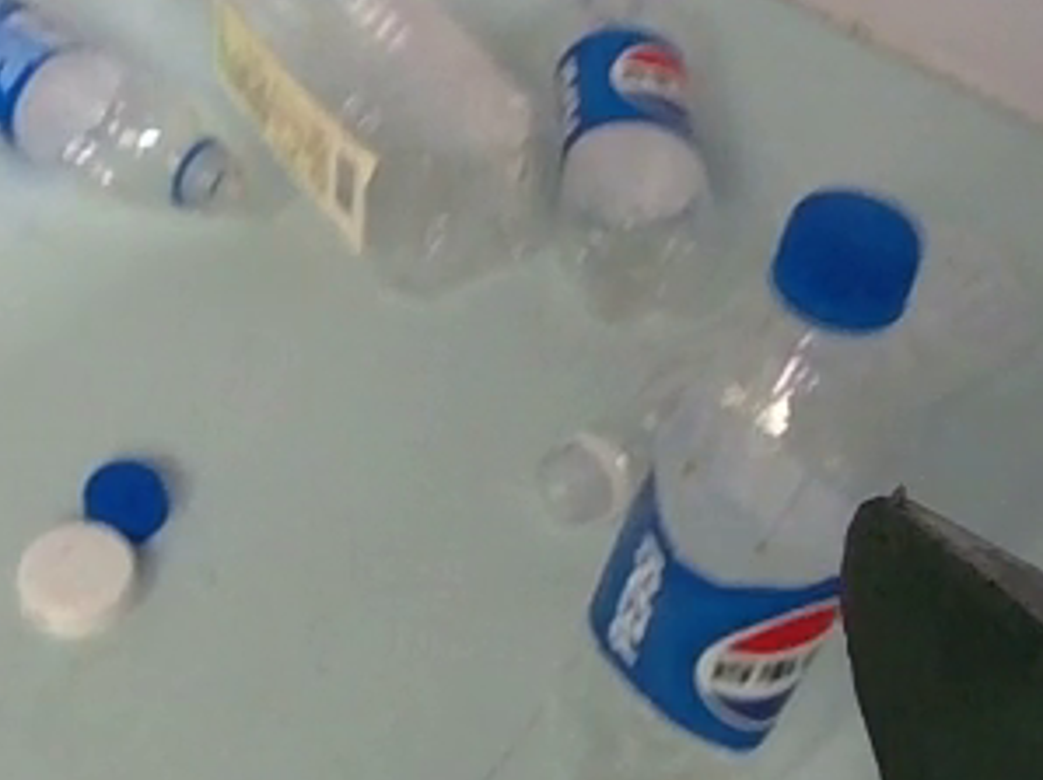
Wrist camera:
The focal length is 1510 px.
If the bottle at (390, 110) were pulled directly toward the blue cap at (845, 271), would it move to the left or right in the image?
right

Suppose the planner flips the frame vertically. Which side, right or left, holds the blue cap at (845, 271)?
right

Of the statements the blue cap at (845, 271) is nearer or the bottle at (390, 110) is nearer, regarding closeness to the lens, which one holds?
the blue cap is nearer

If the image is read out row by row starting from the top, is the bottle at (390, 110) reached before the blue cap at (845, 271)?
yes

If someone wrote a minus sign in front of their answer for the length of the blue cap at (845, 271) minus the length of the bottle at (390, 110), did they err?
no

In a depth map where nearer surfaces are rendered brighter, which of the blue cap at (845, 271) or the bottle at (390, 110) would appear brighter?
the blue cap

